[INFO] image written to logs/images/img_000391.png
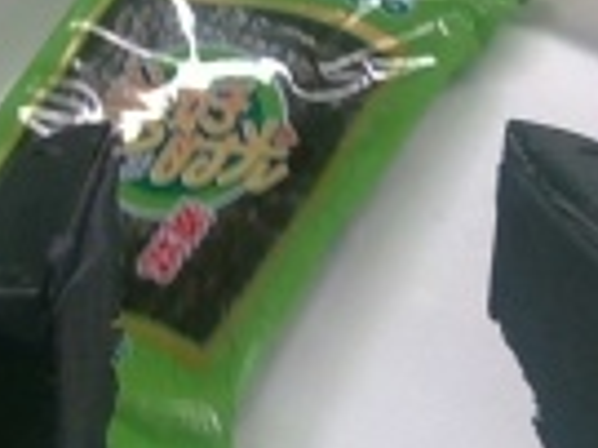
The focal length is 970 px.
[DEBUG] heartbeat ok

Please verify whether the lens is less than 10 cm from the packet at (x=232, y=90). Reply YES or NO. NO.
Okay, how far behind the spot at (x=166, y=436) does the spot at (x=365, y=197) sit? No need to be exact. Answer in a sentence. That's about 4 cm.
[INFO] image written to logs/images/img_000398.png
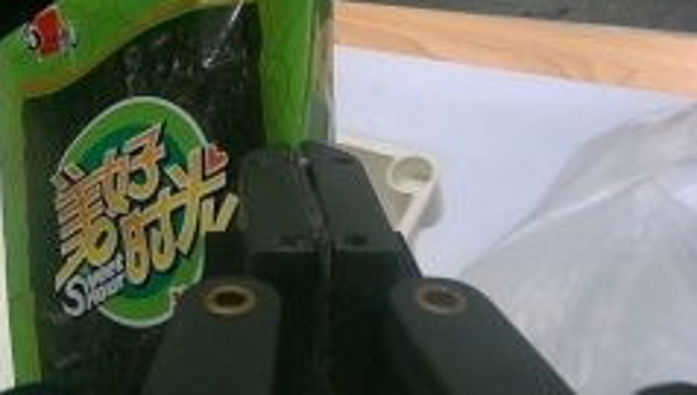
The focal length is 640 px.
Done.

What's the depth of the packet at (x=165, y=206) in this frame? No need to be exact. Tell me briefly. Roughly 14 cm.
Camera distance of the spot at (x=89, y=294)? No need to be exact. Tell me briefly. 15 cm, roughly.
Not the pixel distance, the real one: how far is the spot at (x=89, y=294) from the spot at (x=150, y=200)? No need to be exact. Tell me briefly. ~3 cm
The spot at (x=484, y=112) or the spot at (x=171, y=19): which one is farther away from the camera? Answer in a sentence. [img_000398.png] That would be the spot at (x=484, y=112).
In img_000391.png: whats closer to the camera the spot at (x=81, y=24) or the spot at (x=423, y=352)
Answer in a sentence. It's the spot at (x=423, y=352).
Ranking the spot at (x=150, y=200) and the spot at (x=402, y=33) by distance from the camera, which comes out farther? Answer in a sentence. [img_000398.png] The spot at (x=402, y=33) sits farther back.
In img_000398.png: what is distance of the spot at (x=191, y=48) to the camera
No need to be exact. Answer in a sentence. The spot at (x=191, y=48) sits about 13 cm away.
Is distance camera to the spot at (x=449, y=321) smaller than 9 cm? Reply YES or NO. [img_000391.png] NO.
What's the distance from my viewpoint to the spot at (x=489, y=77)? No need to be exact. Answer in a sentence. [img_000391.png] Its depth is about 24 cm.
